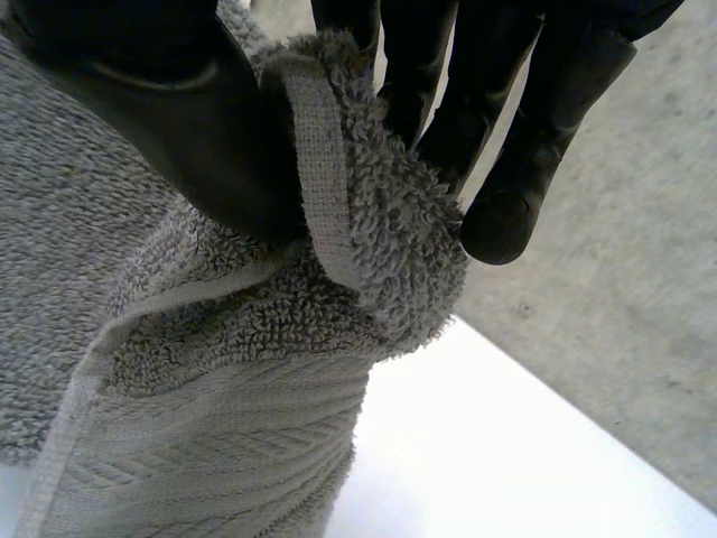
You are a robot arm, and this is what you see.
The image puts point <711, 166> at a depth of 51.8 centimeters.
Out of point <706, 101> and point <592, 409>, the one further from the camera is point <592, 409>.
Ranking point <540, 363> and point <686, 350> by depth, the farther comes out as point <540, 363>.
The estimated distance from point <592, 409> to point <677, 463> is 11.2 centimeters.
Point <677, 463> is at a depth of 56.9 centimeters.
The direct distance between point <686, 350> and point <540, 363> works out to 18.0 centimeters.
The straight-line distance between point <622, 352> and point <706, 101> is 32.5 centimeters.
